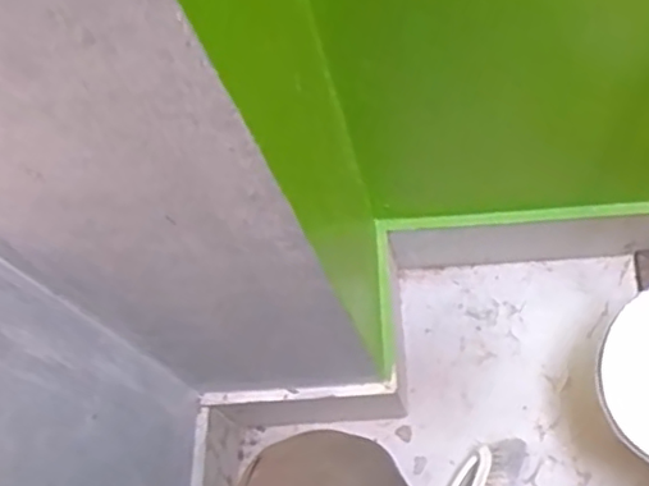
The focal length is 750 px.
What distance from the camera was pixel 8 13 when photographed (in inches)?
10.94

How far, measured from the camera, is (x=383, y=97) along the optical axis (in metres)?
0.604

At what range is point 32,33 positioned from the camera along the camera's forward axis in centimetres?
28.6

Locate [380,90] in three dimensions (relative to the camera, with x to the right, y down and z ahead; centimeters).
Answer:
(4.7, -11.4, 59.3)

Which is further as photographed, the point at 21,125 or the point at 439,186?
the point at 439,186

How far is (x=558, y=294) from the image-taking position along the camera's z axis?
2.515ft

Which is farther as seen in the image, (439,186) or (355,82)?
(439,186)

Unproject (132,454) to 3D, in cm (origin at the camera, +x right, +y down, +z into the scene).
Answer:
(-13.8, 15.9, 58.0)

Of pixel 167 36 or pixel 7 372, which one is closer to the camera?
pixel 167 36

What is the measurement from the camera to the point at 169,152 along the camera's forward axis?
0.353 meters

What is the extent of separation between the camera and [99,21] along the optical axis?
11.12 inches

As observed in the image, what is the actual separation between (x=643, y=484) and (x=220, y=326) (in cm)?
42.1

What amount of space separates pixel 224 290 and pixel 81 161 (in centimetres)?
15.1

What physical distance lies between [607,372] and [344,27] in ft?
1.097

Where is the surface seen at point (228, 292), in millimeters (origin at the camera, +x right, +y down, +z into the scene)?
(-57, 33, 494)

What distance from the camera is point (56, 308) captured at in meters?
0.501

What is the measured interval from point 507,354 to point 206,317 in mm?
352

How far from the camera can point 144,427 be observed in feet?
1.957

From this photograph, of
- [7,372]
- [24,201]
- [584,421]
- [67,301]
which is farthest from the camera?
[584,421]

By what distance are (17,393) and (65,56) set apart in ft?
0.738

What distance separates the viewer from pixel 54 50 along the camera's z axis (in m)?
0.293

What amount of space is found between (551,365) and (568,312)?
60 millimetres

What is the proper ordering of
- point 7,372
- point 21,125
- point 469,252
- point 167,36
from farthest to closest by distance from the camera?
point 469,252 → point 7,372 → point 21,125 → point 167,36
